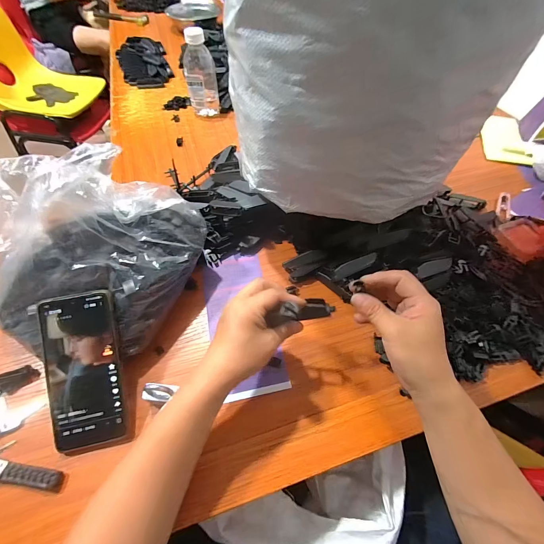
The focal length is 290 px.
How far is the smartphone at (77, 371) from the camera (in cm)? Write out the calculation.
Opposite edges: (73, 295), (93, 447)
Actual size parallel to the image plane ≈ 17.3 cm
Size in the image = √((93 - 73)² + (447 - 295)²) = 153 px
Distance from the camera = focal length × actual size / size in the image = 290 × 17.3 / 153 = 32.8 cm
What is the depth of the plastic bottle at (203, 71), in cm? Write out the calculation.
Opposite edges: (194, 26), (205, 116)
Actual size parallel to the image plane ≈ 21.4 cm
Size in the image = √((205 - 194)² + (116 - 26)²) = 91 px
Distance from the camera = focal length × actual size / size in the image = 290 × 21.4 / 91 = 68.2 cm
